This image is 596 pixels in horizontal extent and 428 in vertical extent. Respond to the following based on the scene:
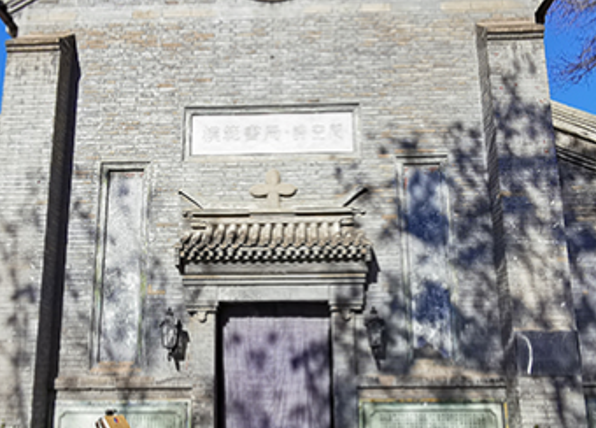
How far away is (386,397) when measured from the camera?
10006 mm

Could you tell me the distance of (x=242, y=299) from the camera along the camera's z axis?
10.3 meters

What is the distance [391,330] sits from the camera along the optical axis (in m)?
10.3

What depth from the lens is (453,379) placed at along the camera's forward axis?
993 centimetres

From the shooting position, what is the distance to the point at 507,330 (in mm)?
9900

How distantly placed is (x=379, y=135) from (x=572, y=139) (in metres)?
3.09

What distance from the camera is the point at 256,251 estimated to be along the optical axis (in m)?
10.0

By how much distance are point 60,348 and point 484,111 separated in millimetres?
7121

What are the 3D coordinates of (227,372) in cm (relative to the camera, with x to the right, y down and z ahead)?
(-100, 226, 1049)

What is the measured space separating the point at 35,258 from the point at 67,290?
0.70 metres

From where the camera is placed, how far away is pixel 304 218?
10564mm

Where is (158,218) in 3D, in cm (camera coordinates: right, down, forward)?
(-206, 5, 1083)

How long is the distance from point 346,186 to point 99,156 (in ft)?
12.4

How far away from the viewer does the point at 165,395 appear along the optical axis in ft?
33.7

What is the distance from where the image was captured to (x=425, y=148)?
1081 cm

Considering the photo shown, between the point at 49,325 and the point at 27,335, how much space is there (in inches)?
15.3

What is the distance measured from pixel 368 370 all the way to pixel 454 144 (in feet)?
11.8

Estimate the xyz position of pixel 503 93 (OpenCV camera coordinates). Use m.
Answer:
(3.02, -1.76, 10.38)
